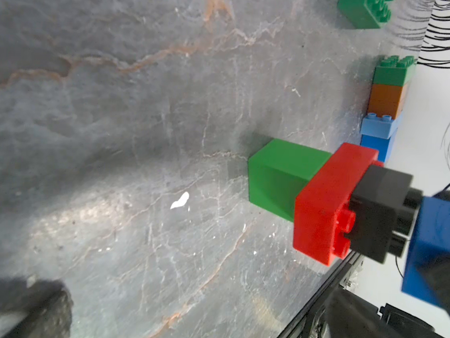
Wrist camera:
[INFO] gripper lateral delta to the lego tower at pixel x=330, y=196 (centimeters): right: 6
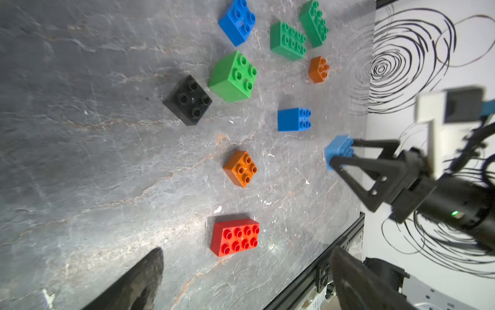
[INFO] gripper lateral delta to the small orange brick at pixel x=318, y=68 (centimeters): right: 14
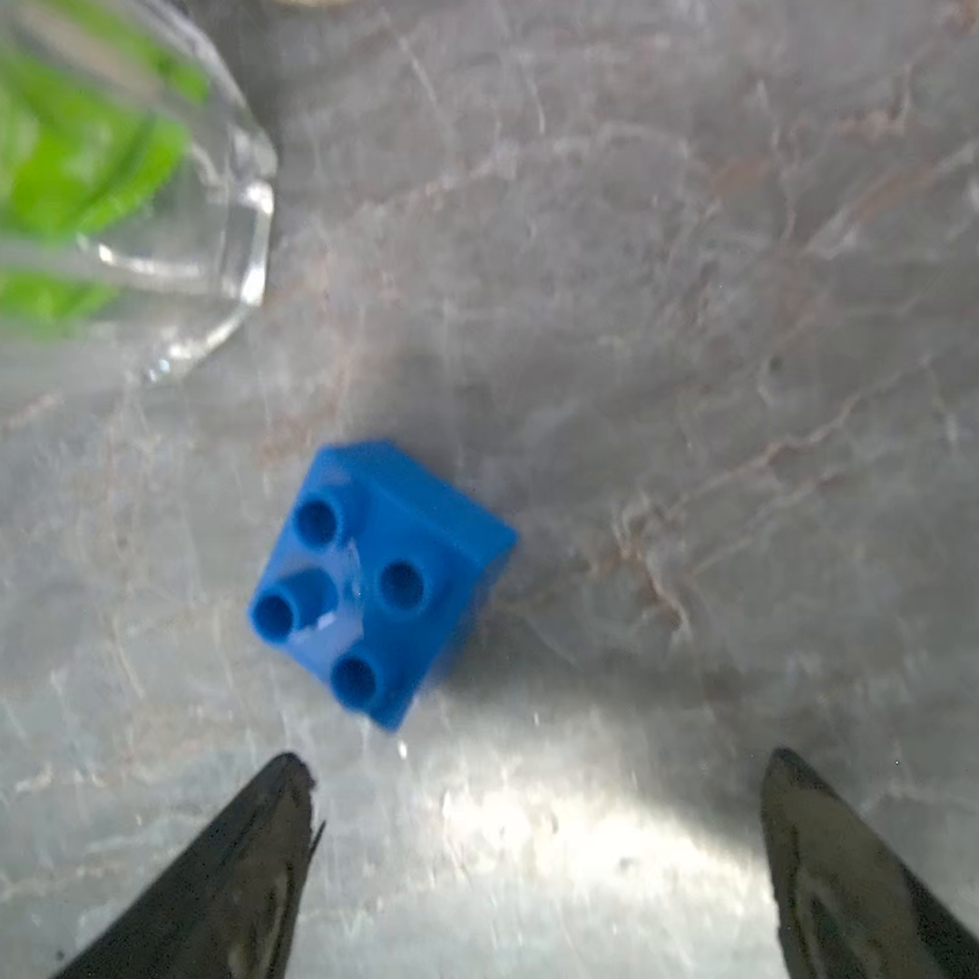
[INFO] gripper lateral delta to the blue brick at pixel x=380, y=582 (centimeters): left: 2
